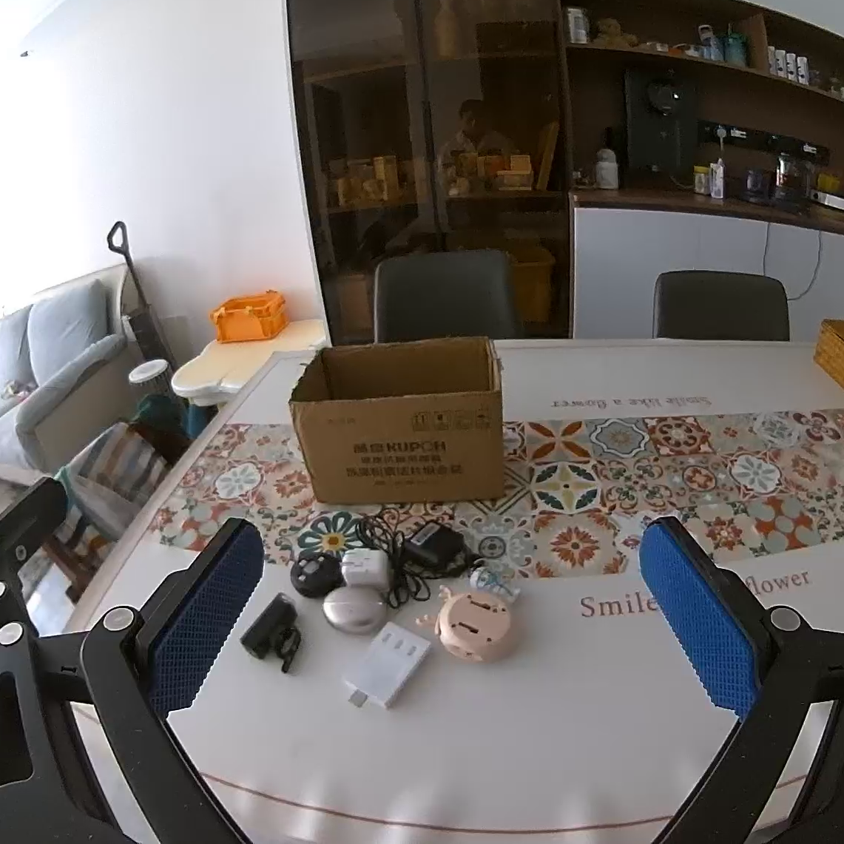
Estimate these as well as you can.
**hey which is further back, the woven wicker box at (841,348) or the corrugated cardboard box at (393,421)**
woven wicker box

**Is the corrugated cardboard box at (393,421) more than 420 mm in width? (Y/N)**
N.

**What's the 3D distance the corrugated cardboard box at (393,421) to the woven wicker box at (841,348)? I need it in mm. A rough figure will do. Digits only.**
881

